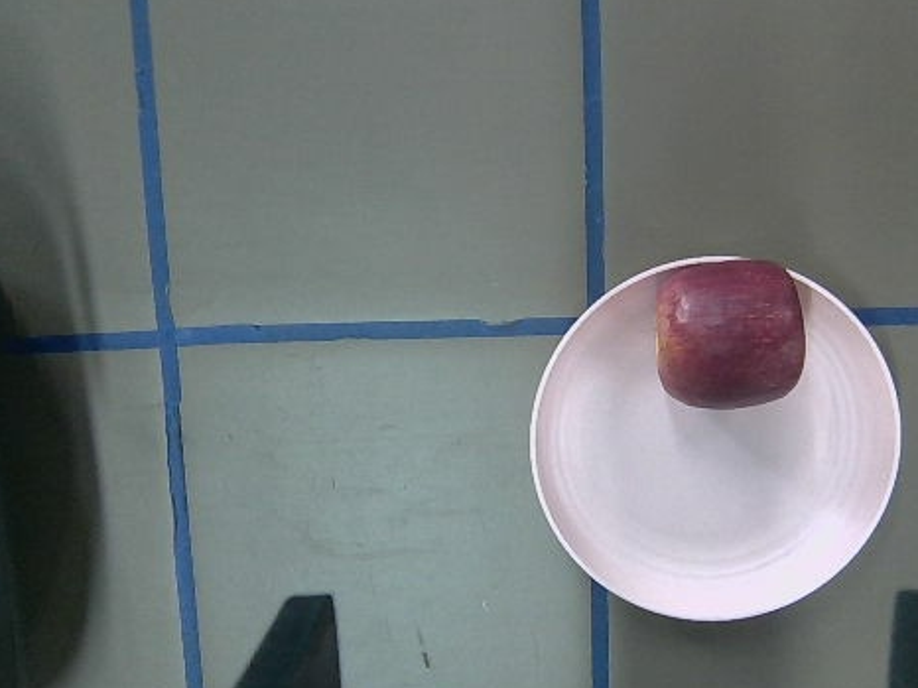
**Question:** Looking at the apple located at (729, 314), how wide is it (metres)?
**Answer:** It's about 0.069 metres across.

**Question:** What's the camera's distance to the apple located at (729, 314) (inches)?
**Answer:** Close to 17.1 inches.

